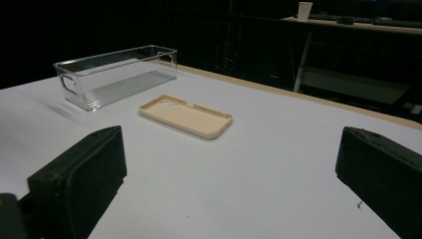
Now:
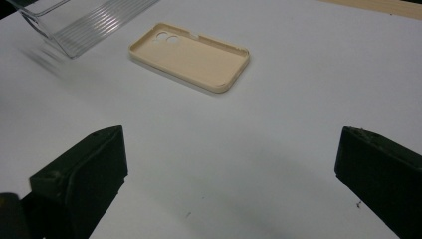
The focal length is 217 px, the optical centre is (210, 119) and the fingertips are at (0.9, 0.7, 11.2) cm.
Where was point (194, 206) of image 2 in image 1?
[192, 211]
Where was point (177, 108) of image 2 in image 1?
[176, 146]
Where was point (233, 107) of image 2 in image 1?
[221, 148]
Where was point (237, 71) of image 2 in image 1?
[223, 126]
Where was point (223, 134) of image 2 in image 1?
[214, 164]
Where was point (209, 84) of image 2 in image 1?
[202, 131]
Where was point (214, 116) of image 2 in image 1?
[206, 152]
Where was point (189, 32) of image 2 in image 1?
[186, 102]
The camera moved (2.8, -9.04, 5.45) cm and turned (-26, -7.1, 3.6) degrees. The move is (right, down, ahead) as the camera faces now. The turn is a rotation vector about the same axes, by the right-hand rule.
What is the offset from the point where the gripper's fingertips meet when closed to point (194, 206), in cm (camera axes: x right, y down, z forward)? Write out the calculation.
In image 1: (192, 211)
Lens distortion: small
Without the rotation = (192, 211) rotated by (26, 7.1, -3.6) degrees = (222, 107)
Shift in y = 107 − 206 = -99 px
Pixels from centre = 107 − 119 = -12 px
Depth = (focal length × move down − pixels from centre × move ahead) ÷ shift = (217 × (-9.04) − (-12) × 5.45) ÷ (-99) = (-1961.68 − (-65.4)) ÷ (-99) = -1896.28 ÷ (-99) = 19.2 cm
Right of the camera = (x − centre x) × depth ÷ focal length = (194 − 210) × 19.2 ÷ 217 = -1.4 cm
Down from the camera = (y − centre y) × depth ÷ focal length = (206 − 119) × 19.2 ÷ 217 = 7.7 cm
Offset = (right, down, depth) − fingertips = (-1.4, 7.7, 19.2) − (0.9, 0.7, 11.2) = (-2.3, 7.0, 8.0) cm
If I closed now, would that point be between the fingertips? no
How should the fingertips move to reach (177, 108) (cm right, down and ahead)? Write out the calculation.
In image 1: (176, 146)
Lens distortion: small
Without the rotation = (176, 146) rotated by (26, 7.1, -3.6) degrees = (201, 46)
Shift in y = 46 − 108 = -62 px
Pixels from centre = 46 − 119 = -73 px
Depth = (focal length × move down − pixels from centre × move ahead) ÷ shift = (217 × (-9.04) − (-73) × 5.45) ÷ (-62) = (-1961.68 − (-397.85)) ÷ (-62) = -1563.83 ÷ (-62) = 25.2 cm
Right of the camera = (x − centre x) × depth ÷ focal length = (177 − 210) × 25.2 ÷ 217 = -3.8 cm
Down from the camera = (y − centre y) × depth ÷ focal length = (108 − 119) × 25.2 ÷ 217 = -1.3 cm
Offset = (right, down, depth) − fingertips = (-3.8, -1.3, 25.2) − (0.9, 0.7, 11.2) = (-4.7, -2.0, 14.0) cm
If I closed now, would that point be between the fingertips? no
